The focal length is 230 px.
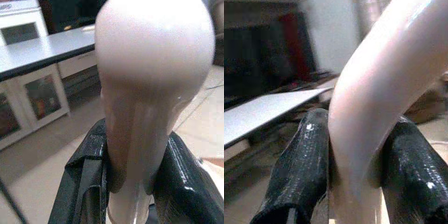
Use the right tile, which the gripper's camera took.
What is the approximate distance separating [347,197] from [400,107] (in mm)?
36

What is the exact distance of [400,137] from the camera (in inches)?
2.66

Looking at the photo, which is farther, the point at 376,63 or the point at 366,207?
the point at 366,207

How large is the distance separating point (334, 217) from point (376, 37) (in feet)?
0.214

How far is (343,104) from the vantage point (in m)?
0.065

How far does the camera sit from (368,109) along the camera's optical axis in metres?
0.061

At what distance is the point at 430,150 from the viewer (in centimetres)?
6.4

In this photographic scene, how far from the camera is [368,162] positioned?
2.71 inches

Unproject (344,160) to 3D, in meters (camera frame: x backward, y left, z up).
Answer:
(-0.069, -0.003, -0.014)

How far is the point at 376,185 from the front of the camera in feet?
0.254

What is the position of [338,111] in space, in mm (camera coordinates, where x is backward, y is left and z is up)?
(-66, -1, 0)

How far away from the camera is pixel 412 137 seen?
0.220 ft

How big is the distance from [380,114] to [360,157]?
15 mm

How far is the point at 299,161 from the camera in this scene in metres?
0.059

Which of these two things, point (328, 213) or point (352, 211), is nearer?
point (328, 213)

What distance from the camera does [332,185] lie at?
77 mm

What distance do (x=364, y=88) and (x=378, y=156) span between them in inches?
0.86

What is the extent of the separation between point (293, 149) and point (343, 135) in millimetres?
14

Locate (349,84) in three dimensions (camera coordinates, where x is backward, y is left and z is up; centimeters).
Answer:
(-6.3, -0.4, 0.7)
